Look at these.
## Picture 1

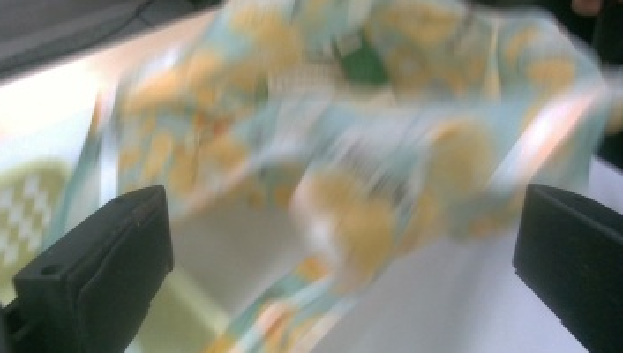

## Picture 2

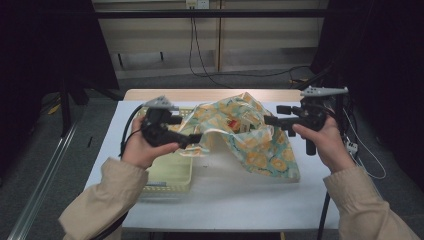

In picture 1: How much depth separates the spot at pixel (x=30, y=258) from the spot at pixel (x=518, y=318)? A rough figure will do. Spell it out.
Five centimetres.
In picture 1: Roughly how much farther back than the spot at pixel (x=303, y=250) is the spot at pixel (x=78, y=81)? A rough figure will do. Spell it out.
Ten centimetres.
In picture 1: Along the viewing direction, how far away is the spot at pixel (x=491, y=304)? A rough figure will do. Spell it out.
Thirty-two centimetres.
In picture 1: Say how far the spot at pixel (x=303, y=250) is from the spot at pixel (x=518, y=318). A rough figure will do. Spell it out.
Nineteen centimetres.
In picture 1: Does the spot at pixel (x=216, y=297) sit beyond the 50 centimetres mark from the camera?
No.
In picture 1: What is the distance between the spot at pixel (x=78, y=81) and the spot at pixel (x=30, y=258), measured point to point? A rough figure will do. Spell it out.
Twenty-three centimetres.
